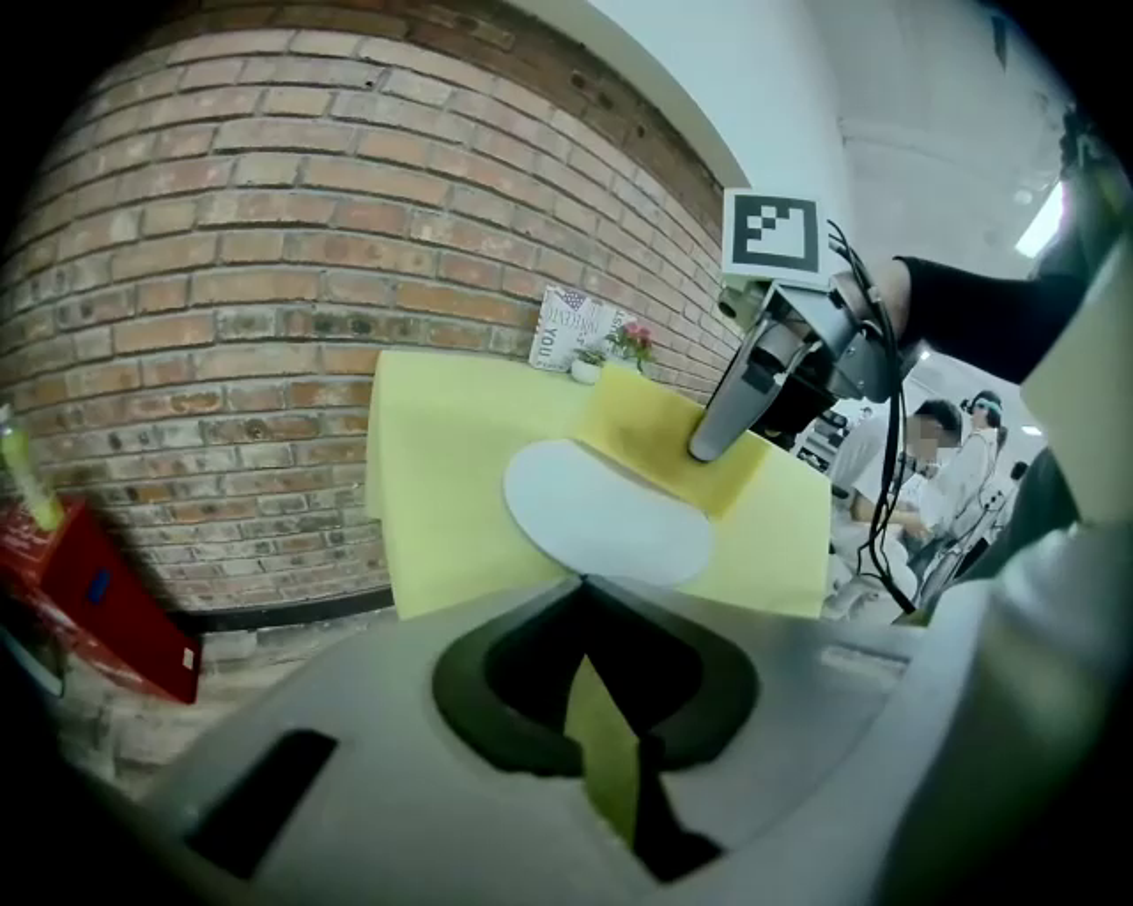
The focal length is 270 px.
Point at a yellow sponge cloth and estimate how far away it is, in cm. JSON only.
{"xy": [634, 423], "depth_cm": 20.7}
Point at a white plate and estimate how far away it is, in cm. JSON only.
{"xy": [585, 510], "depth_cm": 17.2}
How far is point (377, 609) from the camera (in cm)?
64.3
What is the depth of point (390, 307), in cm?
35.7
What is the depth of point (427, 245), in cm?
33.9
